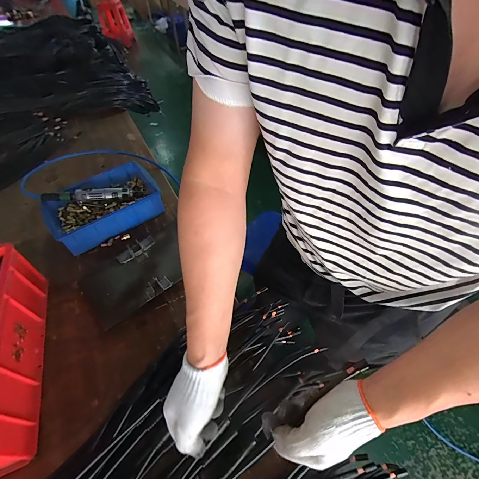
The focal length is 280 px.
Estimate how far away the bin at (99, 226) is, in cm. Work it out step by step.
Opposite edges: (50, 232), (154, 180)
Real span ~ 34.2 cm
Span in the image = sqrt((154 - 50)**2 + (232 - 180)**2) = 116 px
Depth = focal length * real span / span in the image = 280 * 34.2 / 116 = 82.6 cm
